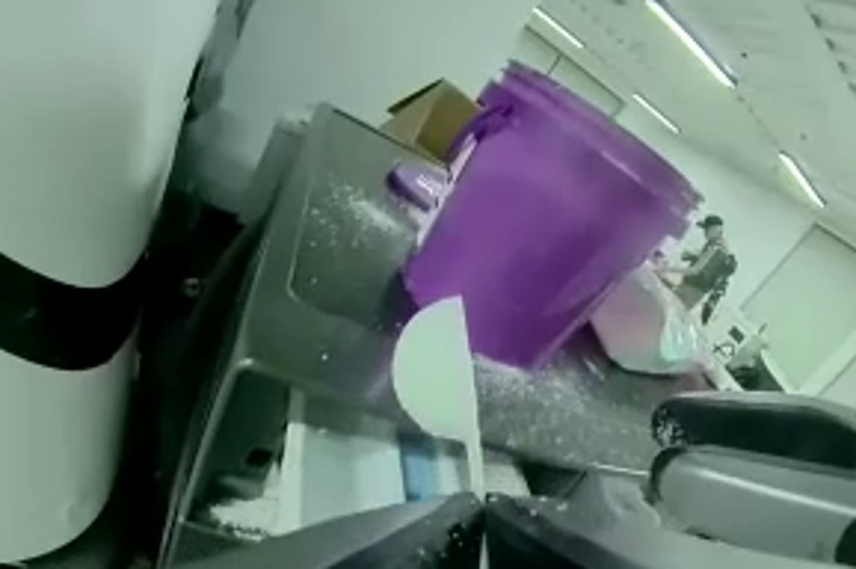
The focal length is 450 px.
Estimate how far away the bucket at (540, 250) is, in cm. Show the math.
True size ≈ 12.1 cm
Edges: (454, 182), (624, 278)
Apparent size = √((624 - 454)² + (278 - 182)²) = 195 px
Distance from the camera = focal length × true size / apparent size = 450 × 12.1 / 195 = 27.9 cm
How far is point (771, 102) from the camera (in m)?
3.64
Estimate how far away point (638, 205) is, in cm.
23.5
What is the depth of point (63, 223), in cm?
27.1
